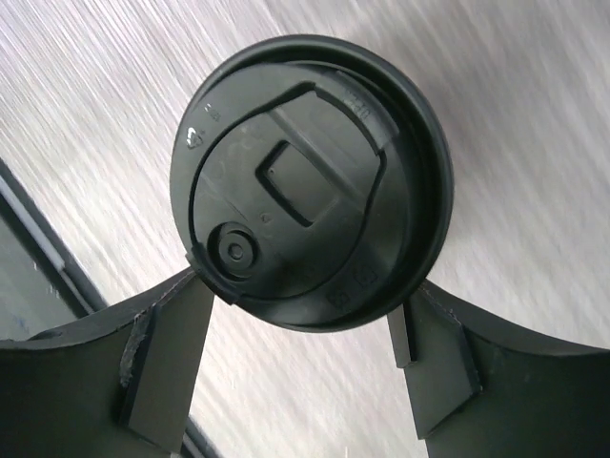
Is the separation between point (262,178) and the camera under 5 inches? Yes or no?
yes
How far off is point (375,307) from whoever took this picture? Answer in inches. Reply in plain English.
Seen from the camera, point (375,307) lies at a depth of 4.0 inches.
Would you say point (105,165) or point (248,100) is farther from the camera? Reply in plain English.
Comparing point (248,100) and point (105,165), the more distant object is point (105,165).
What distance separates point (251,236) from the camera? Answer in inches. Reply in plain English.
In this image, the depth of point (251,236) is roughly 4.0 inches.
